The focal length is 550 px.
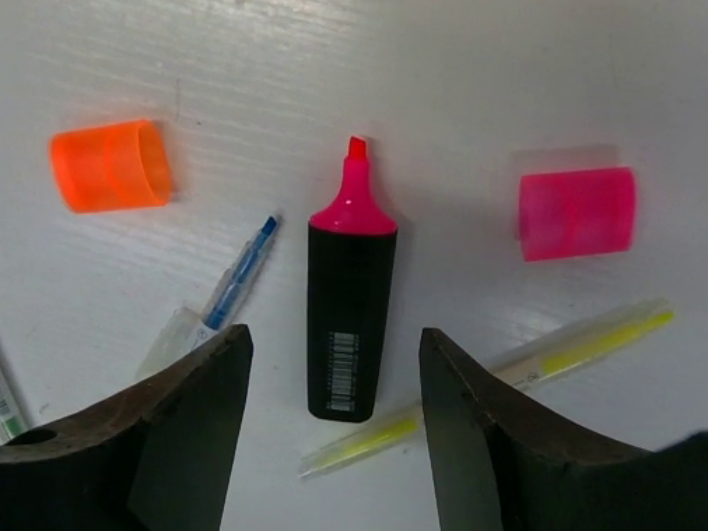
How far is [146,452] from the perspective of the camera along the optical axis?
0.255 feet

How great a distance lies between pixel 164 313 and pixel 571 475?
0.17 meters

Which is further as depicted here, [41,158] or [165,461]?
[41,158]

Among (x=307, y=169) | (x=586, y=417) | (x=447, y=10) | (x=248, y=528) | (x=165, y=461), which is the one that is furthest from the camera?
(x=248, y=528)

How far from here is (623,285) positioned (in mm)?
178

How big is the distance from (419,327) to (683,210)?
3.57 inches

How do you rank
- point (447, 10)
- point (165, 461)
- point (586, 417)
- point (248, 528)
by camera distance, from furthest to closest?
point (248, 528), point (586, 417), point (447, 10), point (165, 461)

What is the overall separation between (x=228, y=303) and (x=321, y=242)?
0.05m

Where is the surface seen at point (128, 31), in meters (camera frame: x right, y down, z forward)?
(-0.067, -0.070, 0.163)

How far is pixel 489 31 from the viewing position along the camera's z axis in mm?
155

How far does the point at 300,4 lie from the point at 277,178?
0.168ft

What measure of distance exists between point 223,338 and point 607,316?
5.00 inches

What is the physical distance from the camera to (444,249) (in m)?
0.18

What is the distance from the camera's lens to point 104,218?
186 mm

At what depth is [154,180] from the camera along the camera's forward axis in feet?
0.57

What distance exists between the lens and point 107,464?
0.07 meters

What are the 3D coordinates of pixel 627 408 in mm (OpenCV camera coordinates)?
(98, 51, 195)

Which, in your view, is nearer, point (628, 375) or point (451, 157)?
point (451, 157)

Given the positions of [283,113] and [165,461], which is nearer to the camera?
[165,461]

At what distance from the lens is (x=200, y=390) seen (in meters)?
0.10

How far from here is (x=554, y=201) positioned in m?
0.16

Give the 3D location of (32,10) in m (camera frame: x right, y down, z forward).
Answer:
(-0.096, -0.077, 0.163)
